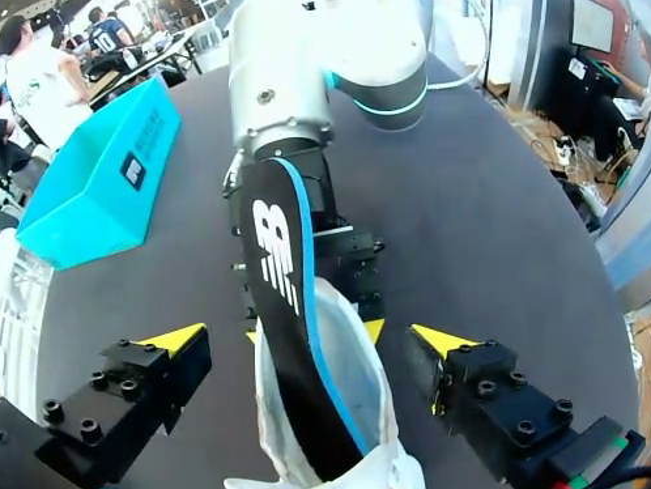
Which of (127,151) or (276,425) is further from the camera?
(127,151)

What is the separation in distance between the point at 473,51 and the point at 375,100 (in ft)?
6.368

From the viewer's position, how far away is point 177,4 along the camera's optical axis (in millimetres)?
3226

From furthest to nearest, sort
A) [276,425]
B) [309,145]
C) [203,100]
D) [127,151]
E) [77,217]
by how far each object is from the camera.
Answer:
[203,100] > [127,151] > [77,217] > [309,145] > [276,425]

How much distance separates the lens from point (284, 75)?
201 mm

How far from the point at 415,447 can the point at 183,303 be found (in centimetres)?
30.7

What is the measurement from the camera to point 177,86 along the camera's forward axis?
70.9 centimetres

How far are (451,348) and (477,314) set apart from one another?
20.4 cm

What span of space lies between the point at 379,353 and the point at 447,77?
0.542 metres

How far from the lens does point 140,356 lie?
0.066 meters

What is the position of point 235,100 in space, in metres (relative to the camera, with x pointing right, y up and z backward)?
(-0.079, 0.129, -0.214)

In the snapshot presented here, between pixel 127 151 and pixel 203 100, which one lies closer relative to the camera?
pixel 127 151

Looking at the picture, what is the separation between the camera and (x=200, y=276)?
32.7cm

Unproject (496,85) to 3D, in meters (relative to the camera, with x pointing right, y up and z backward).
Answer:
(1.220, 1.071, -1.424)

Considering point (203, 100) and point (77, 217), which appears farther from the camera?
point (203, 100)

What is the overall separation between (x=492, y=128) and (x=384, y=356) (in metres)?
0.389

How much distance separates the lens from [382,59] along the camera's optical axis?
0.205m

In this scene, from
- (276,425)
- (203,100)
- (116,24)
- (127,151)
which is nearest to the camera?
(276,425)

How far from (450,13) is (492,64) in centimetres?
66.8

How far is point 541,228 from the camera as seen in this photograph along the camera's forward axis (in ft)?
0.899

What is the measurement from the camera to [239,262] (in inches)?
12.95

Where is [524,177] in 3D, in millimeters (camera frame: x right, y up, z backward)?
(290, 90, -315)

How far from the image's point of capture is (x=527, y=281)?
25.0cm
